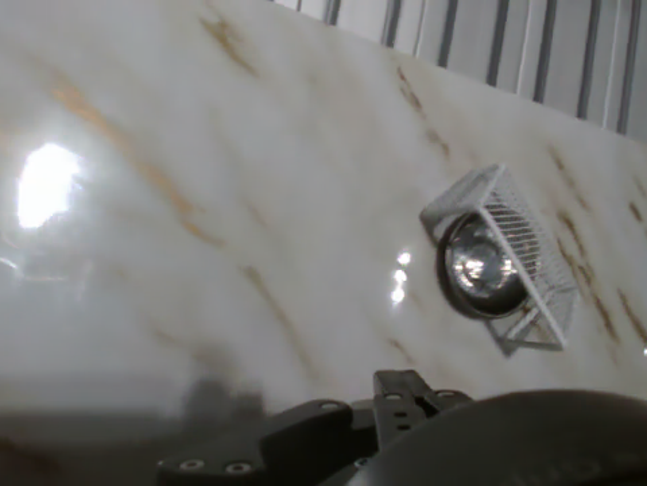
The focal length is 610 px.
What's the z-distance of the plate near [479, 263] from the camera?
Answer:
0.437 m
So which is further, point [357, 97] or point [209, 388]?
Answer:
Point [357, 97]
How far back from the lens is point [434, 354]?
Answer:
0.418 m
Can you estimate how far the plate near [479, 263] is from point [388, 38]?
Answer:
0.169 m
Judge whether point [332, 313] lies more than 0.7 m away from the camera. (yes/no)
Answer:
No
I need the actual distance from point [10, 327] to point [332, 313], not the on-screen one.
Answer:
0.184 m
